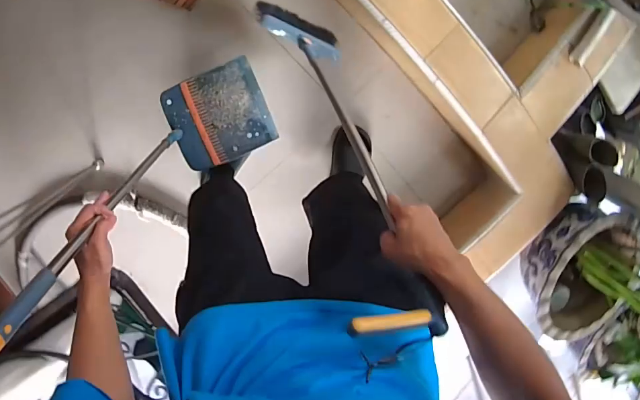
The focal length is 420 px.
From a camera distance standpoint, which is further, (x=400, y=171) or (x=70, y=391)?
(x=400, y=171)

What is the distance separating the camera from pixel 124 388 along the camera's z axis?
0.420m

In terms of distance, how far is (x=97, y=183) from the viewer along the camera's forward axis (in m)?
1.122

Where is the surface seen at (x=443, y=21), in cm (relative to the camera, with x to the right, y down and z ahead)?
(31.5, -41.6, 91.1)

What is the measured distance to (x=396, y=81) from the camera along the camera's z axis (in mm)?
1153

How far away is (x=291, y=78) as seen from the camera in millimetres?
1147

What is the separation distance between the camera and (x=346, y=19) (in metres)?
1.092

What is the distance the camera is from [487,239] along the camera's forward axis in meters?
1.141

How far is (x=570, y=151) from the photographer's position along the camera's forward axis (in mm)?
1082

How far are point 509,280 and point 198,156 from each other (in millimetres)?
1290

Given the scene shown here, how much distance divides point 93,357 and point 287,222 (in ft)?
3.059

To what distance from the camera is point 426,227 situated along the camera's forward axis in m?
0.487

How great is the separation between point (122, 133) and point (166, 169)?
0.604 feet

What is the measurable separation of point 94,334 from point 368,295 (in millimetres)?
389

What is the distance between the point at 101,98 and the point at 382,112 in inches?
33.56

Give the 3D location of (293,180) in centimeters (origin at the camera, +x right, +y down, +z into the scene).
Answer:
(-8.2, -6.1, 126.6)

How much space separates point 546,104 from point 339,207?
64.2 centimetres

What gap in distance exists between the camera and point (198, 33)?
1.074 meters

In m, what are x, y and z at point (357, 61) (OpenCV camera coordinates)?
(0.113, -0.388, 1.133)
